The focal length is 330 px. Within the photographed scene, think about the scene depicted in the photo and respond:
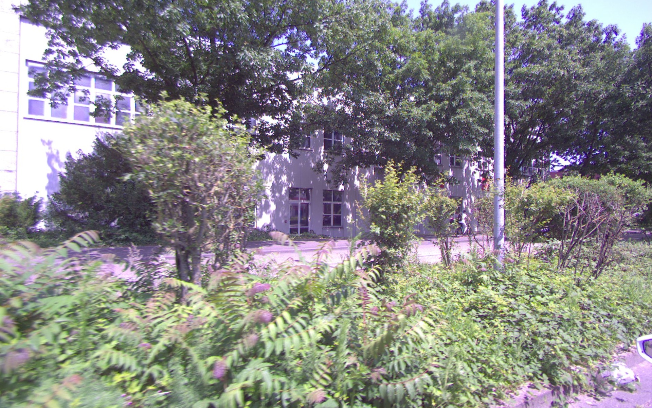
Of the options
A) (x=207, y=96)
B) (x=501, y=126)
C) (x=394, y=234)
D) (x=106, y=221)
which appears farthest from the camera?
(x=106, y=221)

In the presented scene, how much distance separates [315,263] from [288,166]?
16891mm

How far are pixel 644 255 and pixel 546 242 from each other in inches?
72.2

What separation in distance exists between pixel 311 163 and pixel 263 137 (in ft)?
37.6

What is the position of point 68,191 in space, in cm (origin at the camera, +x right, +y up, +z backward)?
(-1045, 58, -1344)

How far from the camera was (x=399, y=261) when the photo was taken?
171 inches

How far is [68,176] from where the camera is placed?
15.8 m

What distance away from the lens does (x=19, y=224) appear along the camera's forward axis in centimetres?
1362

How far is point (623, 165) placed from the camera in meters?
32.5

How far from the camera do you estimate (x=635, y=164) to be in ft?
105

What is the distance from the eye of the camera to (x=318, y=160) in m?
24.0

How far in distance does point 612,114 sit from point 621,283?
659 inches

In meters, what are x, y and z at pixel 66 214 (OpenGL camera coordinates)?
(-11.31, -0.34, -14.43)

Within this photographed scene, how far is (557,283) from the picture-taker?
420cm

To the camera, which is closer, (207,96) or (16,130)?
(207,96)

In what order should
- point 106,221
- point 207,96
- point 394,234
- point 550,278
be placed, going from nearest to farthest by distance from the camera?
point 207,96, point 394,234, point 550,278, point 106,221

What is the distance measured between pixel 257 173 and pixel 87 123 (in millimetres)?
21478

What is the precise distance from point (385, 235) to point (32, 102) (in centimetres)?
2304

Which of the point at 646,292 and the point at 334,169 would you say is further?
the point at 334,169

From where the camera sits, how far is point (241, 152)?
320 cm

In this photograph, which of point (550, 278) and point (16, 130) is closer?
point (550, 278)

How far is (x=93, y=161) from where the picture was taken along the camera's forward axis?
14587 mm

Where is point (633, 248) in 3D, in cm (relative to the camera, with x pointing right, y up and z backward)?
(817, -108, -897)
